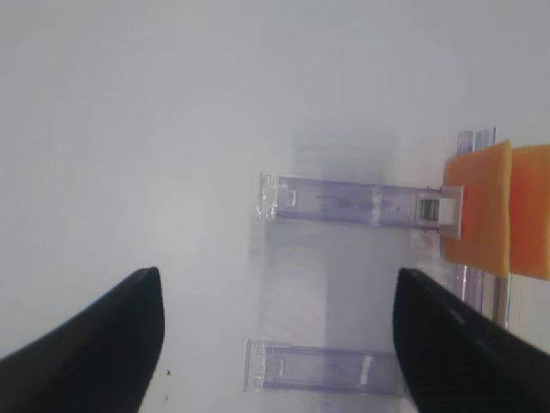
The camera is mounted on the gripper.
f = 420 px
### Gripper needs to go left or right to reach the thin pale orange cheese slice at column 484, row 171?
right

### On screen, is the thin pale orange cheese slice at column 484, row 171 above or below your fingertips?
above

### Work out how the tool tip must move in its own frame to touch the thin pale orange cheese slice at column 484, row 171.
right: 14.0 cm, down: 2.3 cm, forward: 16.4 cm

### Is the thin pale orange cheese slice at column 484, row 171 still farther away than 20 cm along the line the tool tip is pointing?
no

